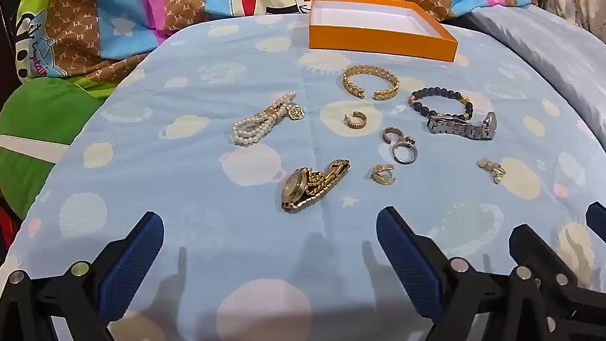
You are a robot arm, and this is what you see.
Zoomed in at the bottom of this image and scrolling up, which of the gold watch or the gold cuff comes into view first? The gold watch.
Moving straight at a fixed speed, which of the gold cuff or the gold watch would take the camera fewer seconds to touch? The gold watch.
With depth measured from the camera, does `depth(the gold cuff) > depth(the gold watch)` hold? Yes.
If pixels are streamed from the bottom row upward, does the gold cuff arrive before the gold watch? No.
